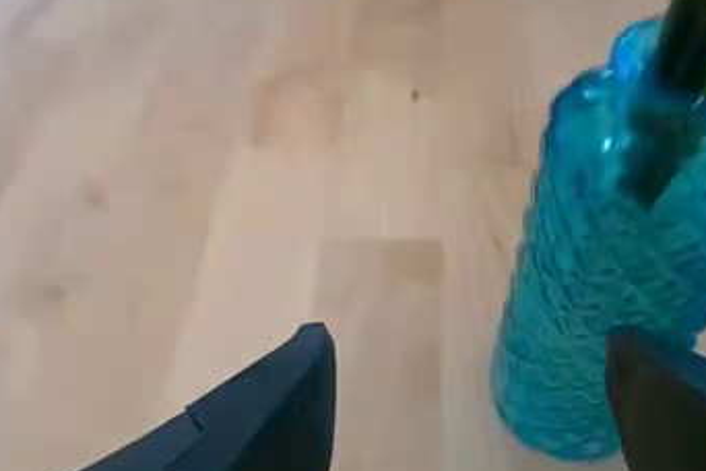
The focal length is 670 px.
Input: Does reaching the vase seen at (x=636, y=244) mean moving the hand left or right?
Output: Right, that's it.
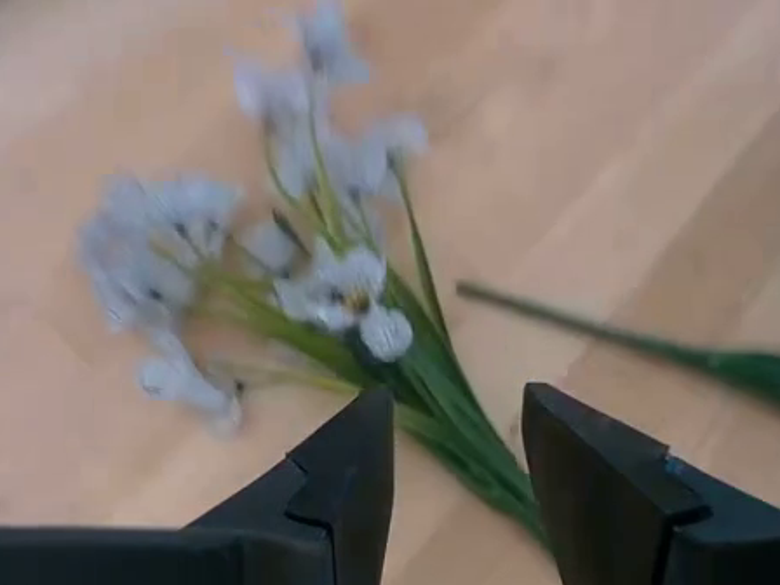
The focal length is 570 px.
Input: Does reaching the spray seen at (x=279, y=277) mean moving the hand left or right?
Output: Left, that's it.
